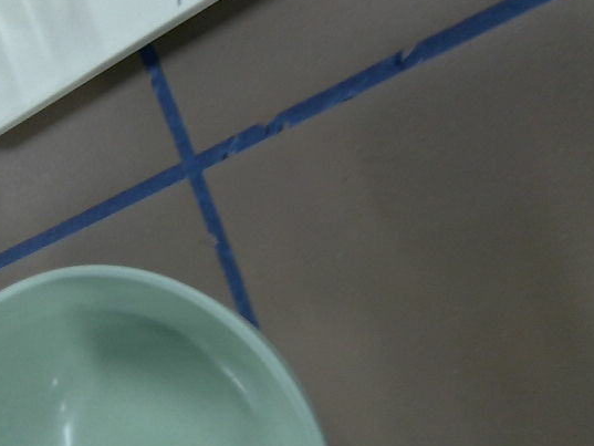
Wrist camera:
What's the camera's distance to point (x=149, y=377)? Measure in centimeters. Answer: 19.5
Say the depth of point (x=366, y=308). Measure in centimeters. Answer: 26.3
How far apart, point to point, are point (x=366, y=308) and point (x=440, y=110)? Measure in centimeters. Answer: 10.5
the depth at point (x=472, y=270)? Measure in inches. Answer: 9.6
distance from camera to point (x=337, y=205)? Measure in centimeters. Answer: 26.5
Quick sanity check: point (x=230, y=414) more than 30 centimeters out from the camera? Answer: no
